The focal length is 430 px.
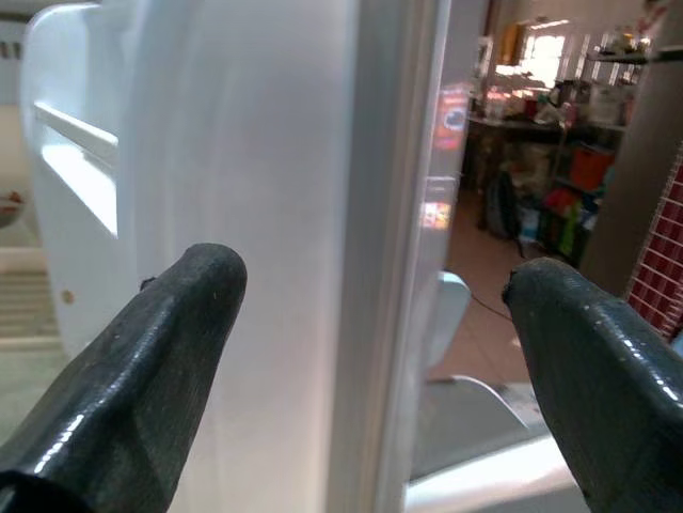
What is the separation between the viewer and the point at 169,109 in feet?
0.503

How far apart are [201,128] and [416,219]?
84 mm

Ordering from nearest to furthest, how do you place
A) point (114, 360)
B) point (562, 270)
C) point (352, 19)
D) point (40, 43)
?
point (114, 360) → point (562, 270) → point (352, 19) → point (40, 43)

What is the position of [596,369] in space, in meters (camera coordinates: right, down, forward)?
(0.041, 0.019, 0.070)

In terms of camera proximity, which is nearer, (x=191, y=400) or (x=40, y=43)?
(x=191, y=400)

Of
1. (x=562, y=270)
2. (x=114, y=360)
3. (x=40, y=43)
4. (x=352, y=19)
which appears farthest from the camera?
(x=40, y=43)

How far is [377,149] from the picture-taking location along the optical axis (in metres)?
0.148

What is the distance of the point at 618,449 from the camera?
0.066 metres

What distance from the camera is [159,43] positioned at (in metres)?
0.146

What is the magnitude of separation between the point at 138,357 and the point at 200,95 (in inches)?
4.59

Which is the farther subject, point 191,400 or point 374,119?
point 374,119

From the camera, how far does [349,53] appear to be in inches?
5.63

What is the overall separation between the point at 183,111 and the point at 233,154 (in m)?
0.024

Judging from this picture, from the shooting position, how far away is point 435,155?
0.489 feet

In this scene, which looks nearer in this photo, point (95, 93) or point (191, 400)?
point (191, 400)

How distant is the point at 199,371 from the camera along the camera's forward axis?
0.254 feet

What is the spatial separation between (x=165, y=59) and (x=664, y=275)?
144.7cm

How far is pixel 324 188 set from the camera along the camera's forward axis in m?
0.161

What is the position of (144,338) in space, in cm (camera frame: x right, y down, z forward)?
(-2.9, 1.3, 6.3)

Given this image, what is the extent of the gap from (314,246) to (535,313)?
0.095 metres

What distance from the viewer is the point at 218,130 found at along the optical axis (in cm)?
15.2

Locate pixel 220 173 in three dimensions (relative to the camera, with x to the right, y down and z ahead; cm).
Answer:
(-4.5, -2.9, 15.7)
